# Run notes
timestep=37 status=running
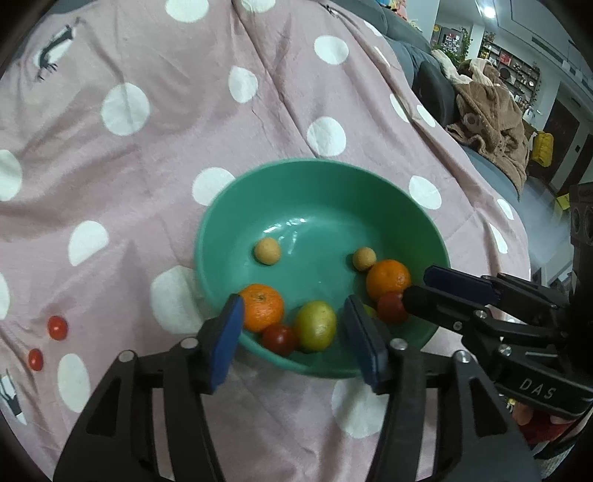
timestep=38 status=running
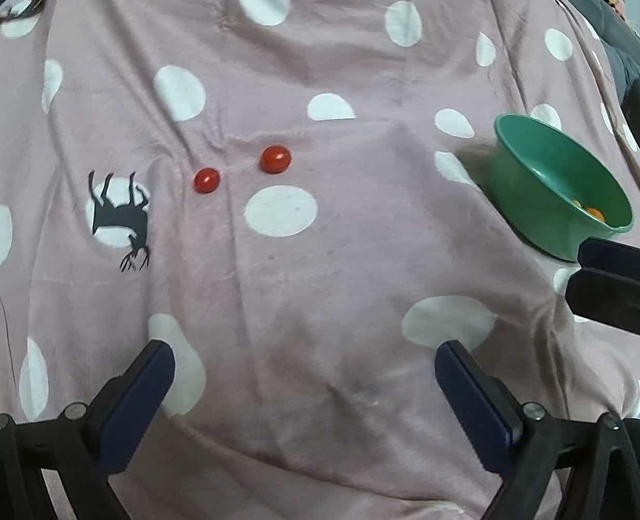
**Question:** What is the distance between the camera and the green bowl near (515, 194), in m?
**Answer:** 0.267 metres.

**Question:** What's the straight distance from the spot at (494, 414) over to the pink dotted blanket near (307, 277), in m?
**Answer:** 0.190 metres.

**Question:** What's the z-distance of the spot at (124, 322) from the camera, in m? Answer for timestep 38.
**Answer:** 0.206 metres.

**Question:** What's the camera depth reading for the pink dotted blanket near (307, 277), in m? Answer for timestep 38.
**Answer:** 0.249 metres.

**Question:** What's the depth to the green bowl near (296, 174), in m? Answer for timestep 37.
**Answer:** 0.234 metres.

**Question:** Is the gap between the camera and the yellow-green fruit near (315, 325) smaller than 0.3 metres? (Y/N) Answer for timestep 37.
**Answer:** Y.

